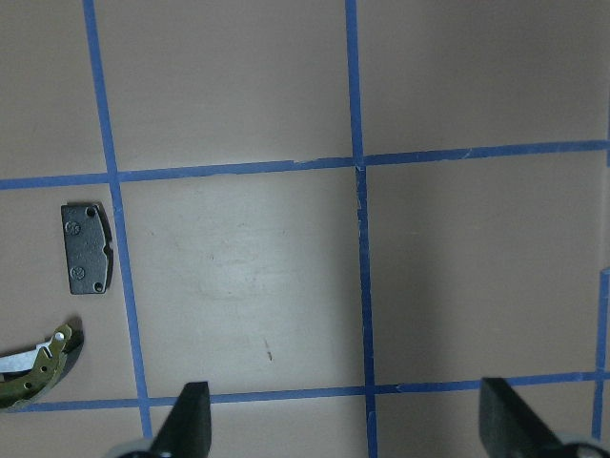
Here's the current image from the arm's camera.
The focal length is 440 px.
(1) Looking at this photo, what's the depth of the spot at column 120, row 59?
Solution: about 41.3 cm
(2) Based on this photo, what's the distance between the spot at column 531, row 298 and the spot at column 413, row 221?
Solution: about 14.5 cm
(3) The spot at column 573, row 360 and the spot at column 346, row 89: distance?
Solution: about 36.1 cm
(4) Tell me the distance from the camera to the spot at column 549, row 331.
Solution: about 45.3 cm
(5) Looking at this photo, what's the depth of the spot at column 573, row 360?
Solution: about 45.8 cm
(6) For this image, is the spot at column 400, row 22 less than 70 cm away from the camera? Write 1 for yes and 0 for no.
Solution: 1
